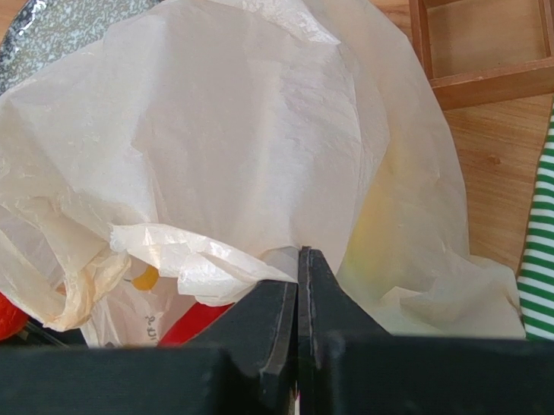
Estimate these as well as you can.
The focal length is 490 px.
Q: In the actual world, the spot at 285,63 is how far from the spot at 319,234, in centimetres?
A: The segment joining the spot at 285,63 and the spot at 319,234 has a length of 6.6 centimetres.
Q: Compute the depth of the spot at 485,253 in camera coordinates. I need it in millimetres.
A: In this image, the depth of the spot at 485,253 is roughly 347 millimetres.
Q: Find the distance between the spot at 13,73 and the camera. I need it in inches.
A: From the lens, the spot at 13,73 is about 23.9 inches away.
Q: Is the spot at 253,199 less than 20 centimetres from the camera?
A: yes
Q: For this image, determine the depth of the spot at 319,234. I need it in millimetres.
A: The estimated depth of the spot at 319,234 from the camera is 154 millimetres.
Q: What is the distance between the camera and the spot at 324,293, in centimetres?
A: Along the camera's viewing axis, the spot at 324,293 is 10.3 centimetres out.
